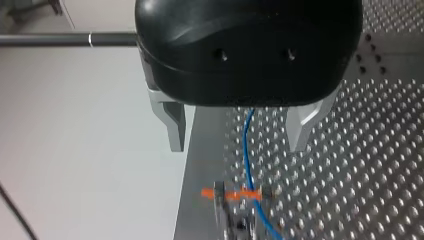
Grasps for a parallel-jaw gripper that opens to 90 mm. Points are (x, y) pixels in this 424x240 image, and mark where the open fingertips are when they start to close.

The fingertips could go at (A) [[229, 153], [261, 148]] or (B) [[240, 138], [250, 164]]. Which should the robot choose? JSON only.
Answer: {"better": "A", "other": "too_narrow"}

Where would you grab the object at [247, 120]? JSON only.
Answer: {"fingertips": [[233, 155], [257, 154]]}

